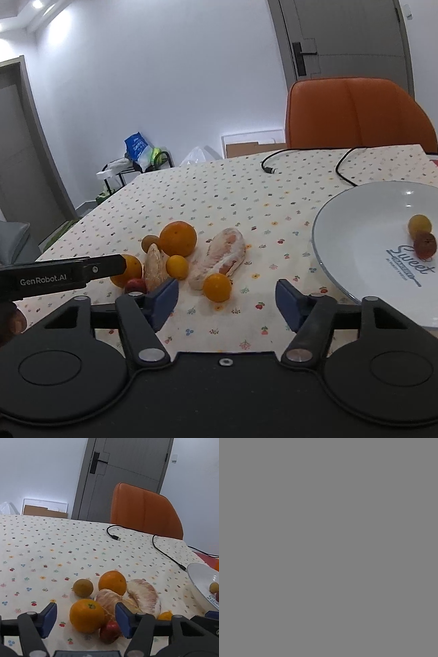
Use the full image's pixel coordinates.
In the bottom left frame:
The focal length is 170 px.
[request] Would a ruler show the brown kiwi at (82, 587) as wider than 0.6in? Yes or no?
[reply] yes
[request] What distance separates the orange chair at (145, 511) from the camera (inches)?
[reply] About 28in.
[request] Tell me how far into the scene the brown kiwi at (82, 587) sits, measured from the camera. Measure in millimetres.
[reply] That's 221mm.
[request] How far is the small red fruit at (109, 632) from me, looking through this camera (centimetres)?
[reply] About 17cm from the camera.
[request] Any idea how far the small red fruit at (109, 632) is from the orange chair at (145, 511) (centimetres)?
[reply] roughly 69cm
